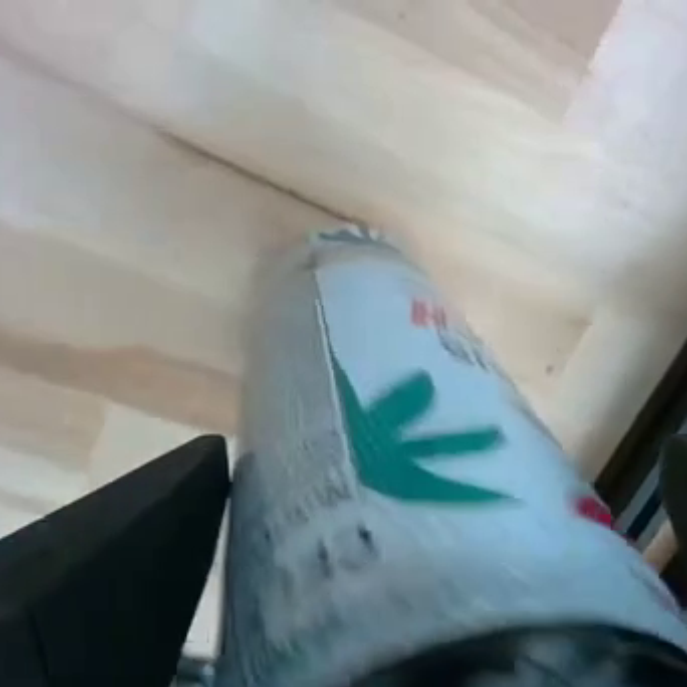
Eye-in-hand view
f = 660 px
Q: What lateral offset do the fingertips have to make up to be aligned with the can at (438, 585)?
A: 0.6 centimeters to the left.
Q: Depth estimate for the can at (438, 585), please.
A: ~6.7 centimeters.
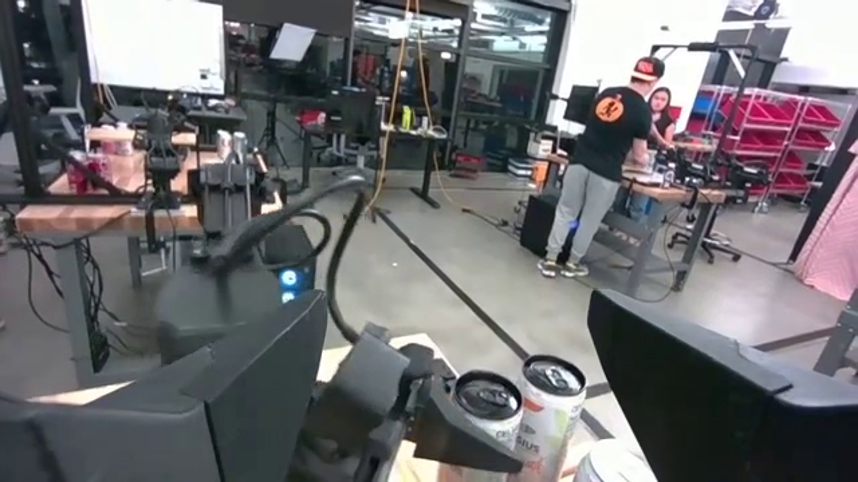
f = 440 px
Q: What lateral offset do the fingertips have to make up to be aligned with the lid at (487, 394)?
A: 3.7 centimeters to the right.
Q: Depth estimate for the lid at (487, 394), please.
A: ~34.1 centimeters.
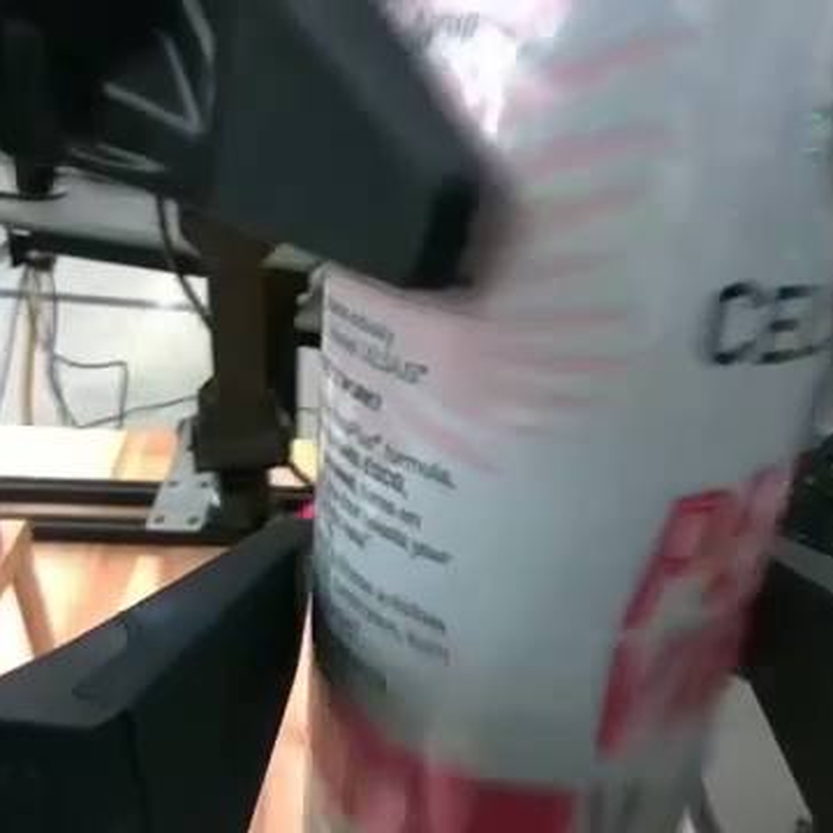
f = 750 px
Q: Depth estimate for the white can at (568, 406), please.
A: ~6.2 centimeters.
